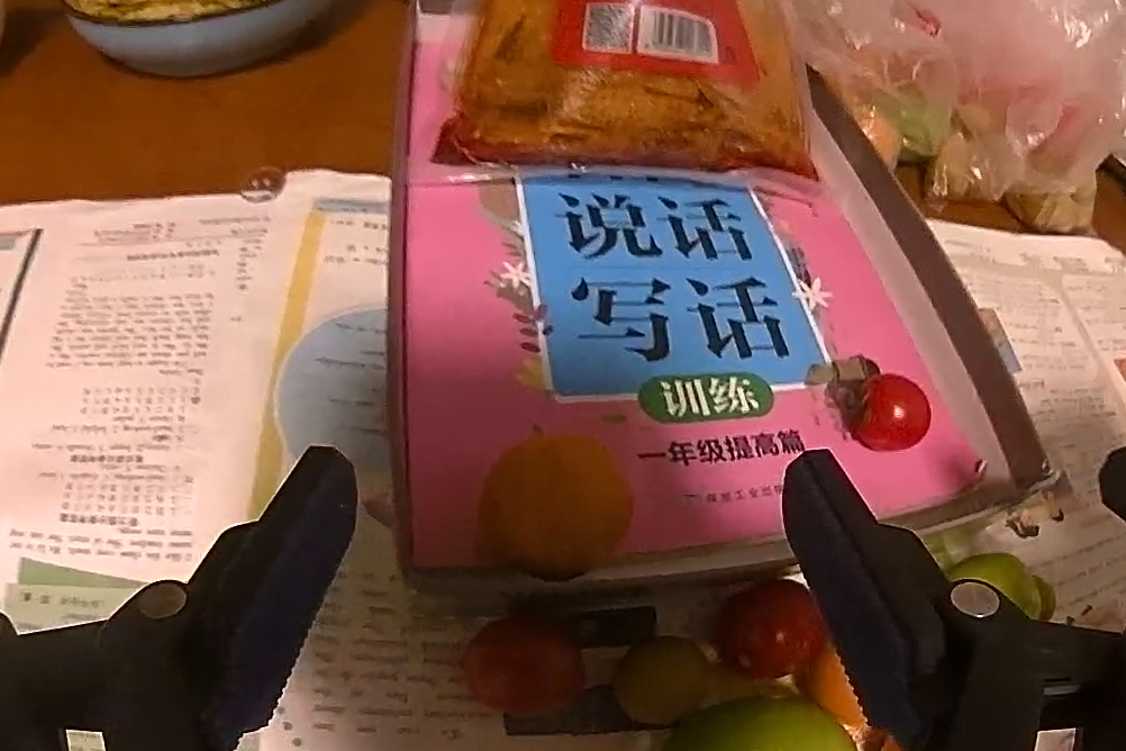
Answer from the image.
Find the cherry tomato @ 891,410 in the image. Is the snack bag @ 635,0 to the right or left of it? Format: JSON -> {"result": "left"}
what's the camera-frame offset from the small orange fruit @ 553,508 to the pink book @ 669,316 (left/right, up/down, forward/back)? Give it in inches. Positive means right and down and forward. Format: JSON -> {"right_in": 1.6, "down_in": -1.6, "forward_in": 3.9}
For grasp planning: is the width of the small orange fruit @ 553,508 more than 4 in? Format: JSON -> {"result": false}
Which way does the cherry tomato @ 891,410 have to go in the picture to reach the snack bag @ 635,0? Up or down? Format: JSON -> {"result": "up"}
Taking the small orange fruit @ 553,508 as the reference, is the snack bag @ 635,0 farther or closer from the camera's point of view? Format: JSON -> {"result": "farther"}
